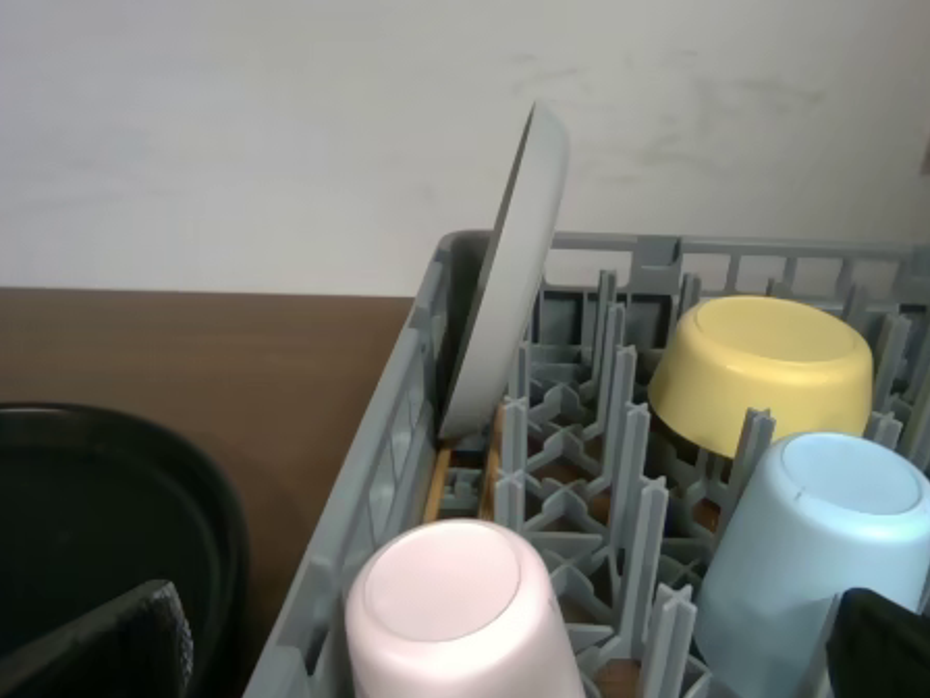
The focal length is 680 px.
the shallow black tray seen at x=28, y=507 depth estimate (metres): 0.367
left or right the shallow black tray seen at x=28, y=507: left
